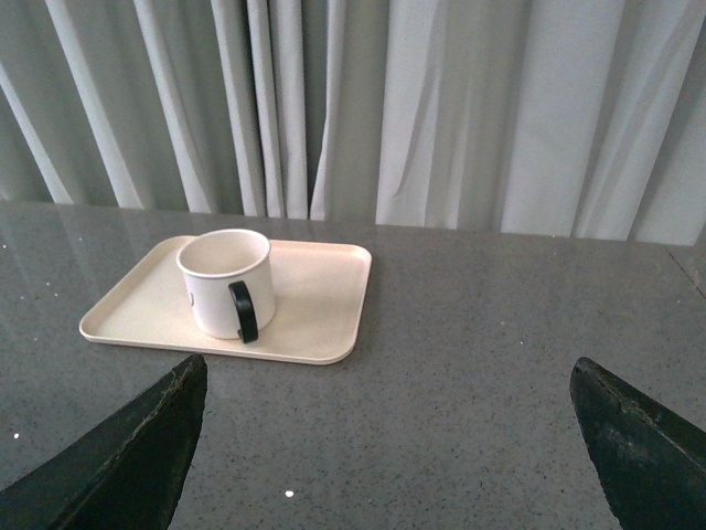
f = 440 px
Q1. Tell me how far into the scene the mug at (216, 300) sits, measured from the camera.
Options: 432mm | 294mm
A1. 432mm

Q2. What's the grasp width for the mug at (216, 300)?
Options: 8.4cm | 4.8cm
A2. 8.4cm

